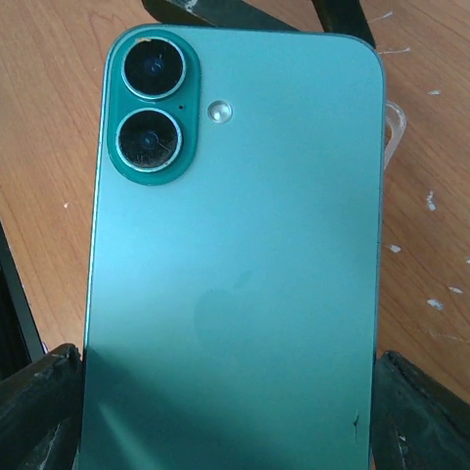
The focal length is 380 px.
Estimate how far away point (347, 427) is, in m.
0.089
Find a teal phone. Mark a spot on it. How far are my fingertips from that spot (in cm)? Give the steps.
Where the fingertips would meet: at (228, 363), depth: about 9.6 cm
Teal phone: at (230, 340), depth: about 9.0 cm
Forward = object depth - fingertip depth = 9.0 - 9.6 = -0.6 cm
Right of the fingertips: about 0.0 cm
Down from the fingertips: about -0.7 cm
Distance = sqrt(forward^2 + right^2 + down^2) = sqrt((-0.6)^2 + 0.0^2 + (-0.7)^2) = 0.9 cm
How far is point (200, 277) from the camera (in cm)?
9.1
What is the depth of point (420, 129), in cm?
20.5
